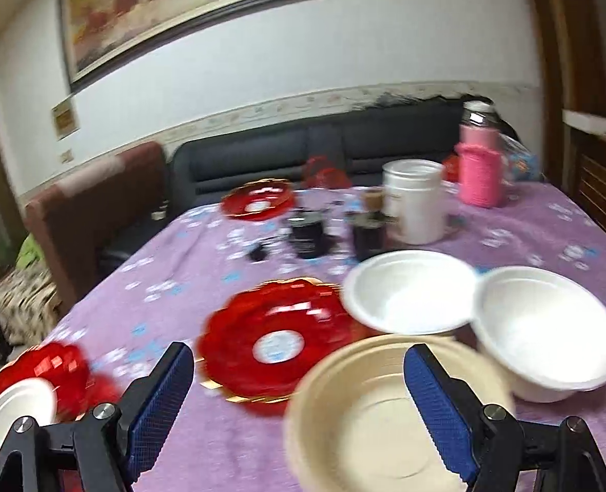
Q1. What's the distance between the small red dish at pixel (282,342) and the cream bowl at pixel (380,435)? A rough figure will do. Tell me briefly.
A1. Close to 14 centimeters.

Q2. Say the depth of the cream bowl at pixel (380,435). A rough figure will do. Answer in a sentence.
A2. It's roughly 20 centimeters from the lens.

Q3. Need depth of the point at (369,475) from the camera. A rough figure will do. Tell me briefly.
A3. 17 centimeters from the camera.

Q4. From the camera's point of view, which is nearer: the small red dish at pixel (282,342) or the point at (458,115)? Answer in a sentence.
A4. Pretty sure it's the small red dish at pixel (282,342).

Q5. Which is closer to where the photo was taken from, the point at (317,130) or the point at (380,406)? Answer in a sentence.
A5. The point at (380,406) is the nearer one.

